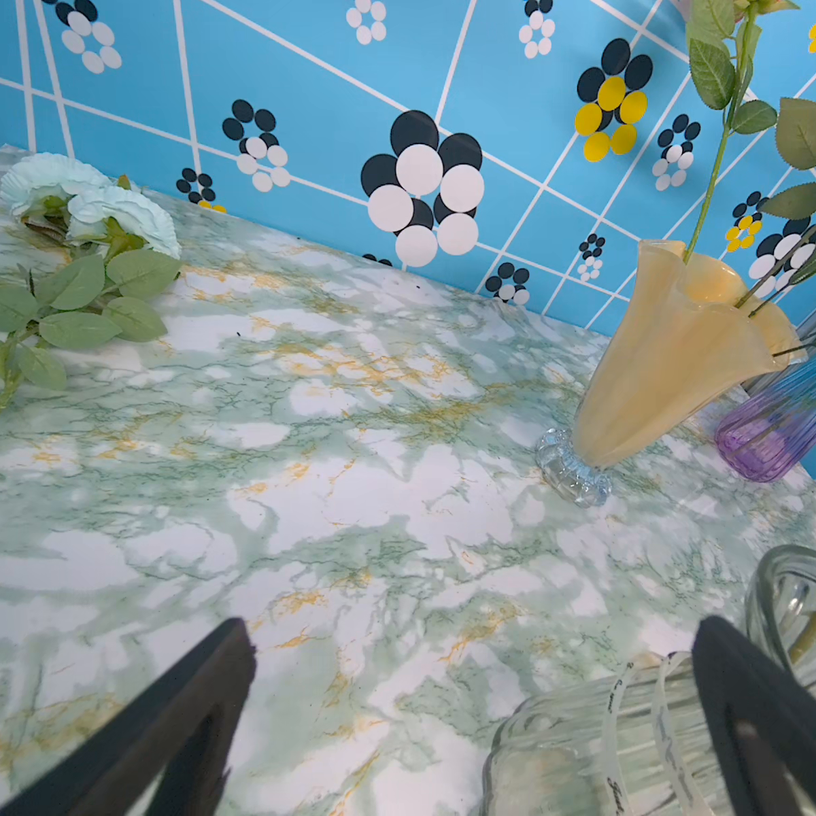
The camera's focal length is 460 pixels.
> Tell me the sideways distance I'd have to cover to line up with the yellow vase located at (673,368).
Right: 16.2 centimetres.
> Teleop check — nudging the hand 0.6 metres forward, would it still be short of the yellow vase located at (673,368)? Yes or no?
No.
